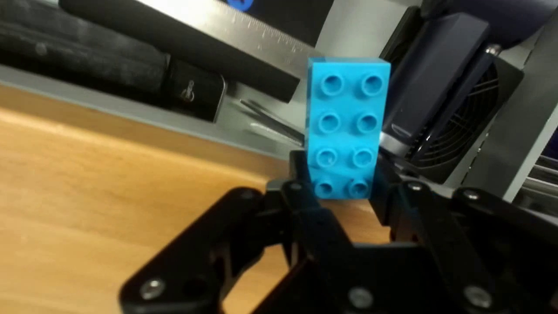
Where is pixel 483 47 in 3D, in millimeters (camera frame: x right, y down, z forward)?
(160, -87, 252)

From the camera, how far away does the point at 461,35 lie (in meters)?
0.24

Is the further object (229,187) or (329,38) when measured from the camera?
(329,38)

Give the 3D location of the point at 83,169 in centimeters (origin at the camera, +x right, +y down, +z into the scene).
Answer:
(-10.4, 0.6, 16.9)

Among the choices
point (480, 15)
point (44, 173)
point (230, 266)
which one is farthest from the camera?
point (480, 15)

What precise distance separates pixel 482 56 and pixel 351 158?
182 mm

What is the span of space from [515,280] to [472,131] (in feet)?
0.78

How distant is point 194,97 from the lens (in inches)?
11.62

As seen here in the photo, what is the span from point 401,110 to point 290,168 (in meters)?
0.15

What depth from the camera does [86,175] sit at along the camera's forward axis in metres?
0.17

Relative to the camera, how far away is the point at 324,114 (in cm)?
14.2

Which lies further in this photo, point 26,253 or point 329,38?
point 329,38

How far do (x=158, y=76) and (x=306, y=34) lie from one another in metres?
0.13

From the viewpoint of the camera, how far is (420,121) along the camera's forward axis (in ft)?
0.86

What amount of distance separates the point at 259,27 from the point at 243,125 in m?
0.10

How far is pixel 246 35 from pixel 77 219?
183 millimetres

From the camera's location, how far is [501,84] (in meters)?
0.29

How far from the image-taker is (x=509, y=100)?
29.7cm

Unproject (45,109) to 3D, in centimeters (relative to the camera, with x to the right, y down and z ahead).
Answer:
(-12.5, -2.6, 17.2)

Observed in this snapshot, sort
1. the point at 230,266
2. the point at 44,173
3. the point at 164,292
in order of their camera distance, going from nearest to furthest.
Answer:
the point at 164,292 → the point at 230,266 → the point at 44,173

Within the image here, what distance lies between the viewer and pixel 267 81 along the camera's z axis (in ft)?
0.93

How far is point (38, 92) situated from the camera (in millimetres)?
186

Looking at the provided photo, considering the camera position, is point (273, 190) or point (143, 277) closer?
point (143, 277)
